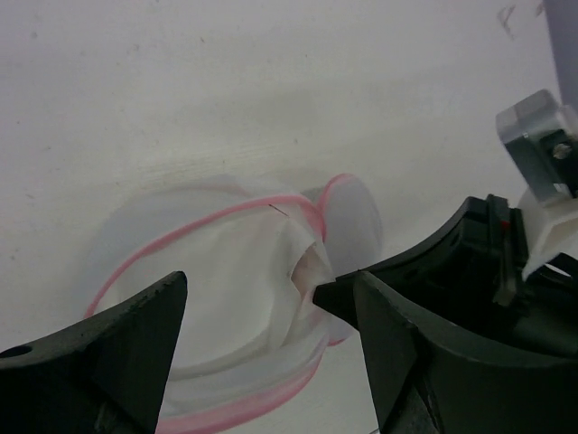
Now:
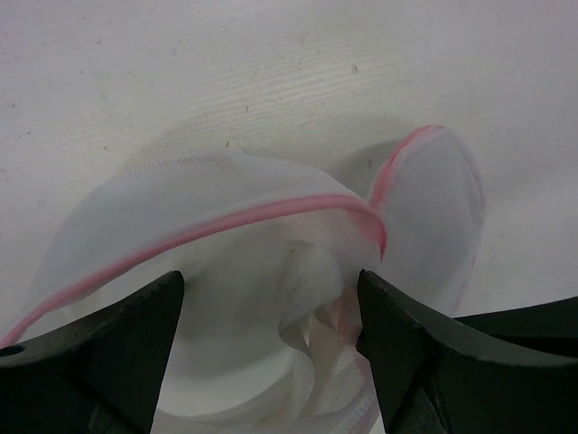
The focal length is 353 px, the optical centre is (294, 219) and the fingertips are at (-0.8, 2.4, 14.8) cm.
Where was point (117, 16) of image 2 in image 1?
[137, 94]
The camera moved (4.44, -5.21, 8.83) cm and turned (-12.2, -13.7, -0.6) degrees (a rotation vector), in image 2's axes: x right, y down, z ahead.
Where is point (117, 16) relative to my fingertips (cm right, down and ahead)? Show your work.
In image 1: (137, 94)
Lens distortion: small
With the camera's turn undone = (137, 94) rotated by (12.2, 13.7, 0.6) degrees = (221, 13)
Parallax in x = 221 − 117 = 104 px
Pixels from centre = 221 − 294 = -73 px
Depth = (focal length × move right − pixels from centre × move ahead) ÷ parallax = (353 × 4.44 − (-73) × 8.83) ÷ 104 = (1567.32 − (-644.59)) ÷ 104 = 2211.91 ÷ 104 = 21.3 cm
Right of the camera ≈ -10.8 cm
Down from the camera ≈ -12.4 cm
From the fingertips = (right, down, depth) − fingertips = (-10.8, -12.4, 21.3) − (-0.8, 2.4, 14.8) = (-10.0, -14.8, 6.5) cm
Between the fingers? no
